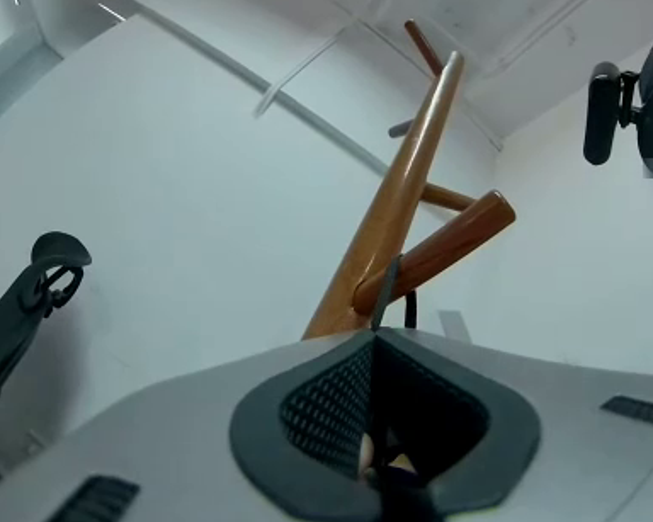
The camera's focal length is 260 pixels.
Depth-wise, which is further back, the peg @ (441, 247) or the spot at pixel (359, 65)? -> The spot at pixel (359, 65) is further away.
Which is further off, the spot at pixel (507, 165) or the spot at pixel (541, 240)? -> The spot at pixel (507, 165) lies farther out.
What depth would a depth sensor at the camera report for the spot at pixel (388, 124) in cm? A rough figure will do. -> I'd estimate 120 cm.
